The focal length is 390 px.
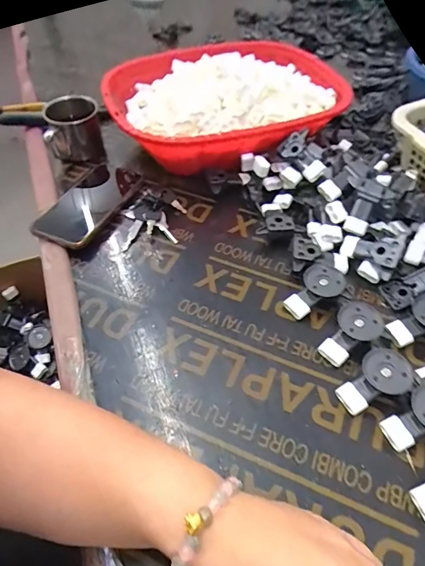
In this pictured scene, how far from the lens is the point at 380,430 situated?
1.143 feet

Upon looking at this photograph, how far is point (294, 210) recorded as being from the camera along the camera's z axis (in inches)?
20.70

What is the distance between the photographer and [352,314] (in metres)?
0.39

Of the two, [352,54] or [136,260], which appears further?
[352,54]

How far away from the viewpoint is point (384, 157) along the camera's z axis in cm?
57.3

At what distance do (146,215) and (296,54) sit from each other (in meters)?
0.44

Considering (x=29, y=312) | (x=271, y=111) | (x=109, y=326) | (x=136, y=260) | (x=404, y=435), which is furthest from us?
(x=29, y=312)

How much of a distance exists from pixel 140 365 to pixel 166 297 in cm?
8.6

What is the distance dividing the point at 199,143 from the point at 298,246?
0.18 metres

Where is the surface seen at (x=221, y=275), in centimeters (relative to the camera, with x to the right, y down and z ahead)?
(1.1, -0.9, 45.8)

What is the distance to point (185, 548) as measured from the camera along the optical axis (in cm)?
21.8

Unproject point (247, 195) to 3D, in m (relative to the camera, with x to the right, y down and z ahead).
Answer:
(0.048, -0.119, 0.527)

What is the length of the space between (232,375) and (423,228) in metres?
0.28

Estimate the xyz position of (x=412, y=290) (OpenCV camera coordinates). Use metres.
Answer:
(0.223, 0.009, 0.434)

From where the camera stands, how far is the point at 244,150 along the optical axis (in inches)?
21.34

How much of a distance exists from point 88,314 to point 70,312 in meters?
0.02

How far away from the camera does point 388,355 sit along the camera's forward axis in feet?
1.20

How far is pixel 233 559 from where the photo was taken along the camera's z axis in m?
0.22

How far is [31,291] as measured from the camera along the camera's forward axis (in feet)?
2.41

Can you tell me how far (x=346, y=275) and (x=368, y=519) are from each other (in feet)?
0.82

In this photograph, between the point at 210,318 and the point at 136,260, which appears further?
the point at 136,260

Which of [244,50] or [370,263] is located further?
[244,50]

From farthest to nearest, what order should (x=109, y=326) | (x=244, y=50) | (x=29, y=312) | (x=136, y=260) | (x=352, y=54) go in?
(x=352, y=54) → (x=29, y=312) → (x=244, y=50) → (x=136, y=260) → (x=109, y=326)
